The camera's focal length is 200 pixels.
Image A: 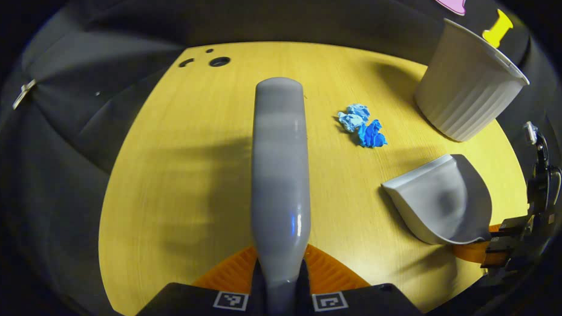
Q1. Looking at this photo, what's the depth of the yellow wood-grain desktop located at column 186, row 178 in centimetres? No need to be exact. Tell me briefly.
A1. Roughly 24 centimetres.

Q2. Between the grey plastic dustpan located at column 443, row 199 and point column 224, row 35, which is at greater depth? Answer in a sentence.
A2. Point column 224, row 35 lies farther out.

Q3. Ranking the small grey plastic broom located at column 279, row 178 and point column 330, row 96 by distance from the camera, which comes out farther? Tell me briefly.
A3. Point column 330, row 96, by depth.

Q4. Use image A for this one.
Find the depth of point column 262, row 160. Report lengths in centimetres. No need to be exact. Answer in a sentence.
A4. Its depth is about 11 centimetres.

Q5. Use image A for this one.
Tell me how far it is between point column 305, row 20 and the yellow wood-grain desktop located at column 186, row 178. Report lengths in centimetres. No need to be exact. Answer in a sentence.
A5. I'd say 47 centimetres.

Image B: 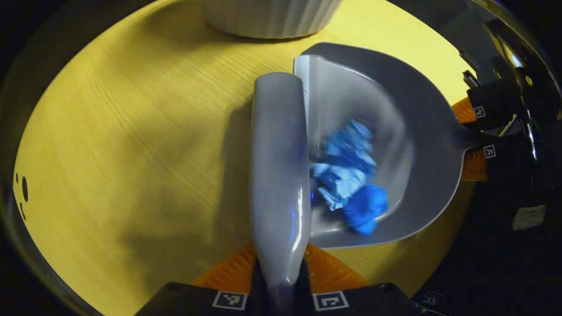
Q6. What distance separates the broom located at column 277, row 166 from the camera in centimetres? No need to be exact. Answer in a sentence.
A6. It's about 11 centimetres away.

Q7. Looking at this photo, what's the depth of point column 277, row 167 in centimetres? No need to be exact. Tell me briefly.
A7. Approximately 11 centimetres.

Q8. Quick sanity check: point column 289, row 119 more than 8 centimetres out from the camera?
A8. yes

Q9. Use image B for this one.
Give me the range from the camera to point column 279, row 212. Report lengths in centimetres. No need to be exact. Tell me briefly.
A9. 10 centimetres.

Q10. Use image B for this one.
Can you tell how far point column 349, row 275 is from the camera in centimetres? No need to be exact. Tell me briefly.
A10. Close to 8 centimetres.

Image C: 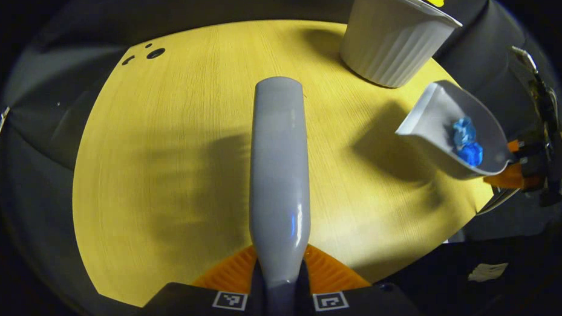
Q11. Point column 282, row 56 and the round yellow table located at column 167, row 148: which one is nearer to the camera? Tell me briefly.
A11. Closer: the round yellow table located at column 167, row 148

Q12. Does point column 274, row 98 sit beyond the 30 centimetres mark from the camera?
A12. no

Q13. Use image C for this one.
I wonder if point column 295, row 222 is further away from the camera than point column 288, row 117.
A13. no

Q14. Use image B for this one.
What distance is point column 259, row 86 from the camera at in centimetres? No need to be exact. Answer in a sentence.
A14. The depth is 12 centimetres.

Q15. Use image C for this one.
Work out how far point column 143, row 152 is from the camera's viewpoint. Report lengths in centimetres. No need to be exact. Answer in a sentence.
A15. I'd say 24 centimetres.

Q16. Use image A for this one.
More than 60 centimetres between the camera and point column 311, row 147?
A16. no

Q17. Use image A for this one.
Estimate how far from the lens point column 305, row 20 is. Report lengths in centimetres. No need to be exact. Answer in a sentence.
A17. That's 36 centimetres.

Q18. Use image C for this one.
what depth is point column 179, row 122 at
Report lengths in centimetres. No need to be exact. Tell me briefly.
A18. Close to 26 centimetres.

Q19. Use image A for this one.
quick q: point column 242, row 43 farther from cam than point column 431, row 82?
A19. yes

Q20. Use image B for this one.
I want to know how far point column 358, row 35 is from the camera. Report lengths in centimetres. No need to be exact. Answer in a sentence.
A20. It's about 20 centimetres away.

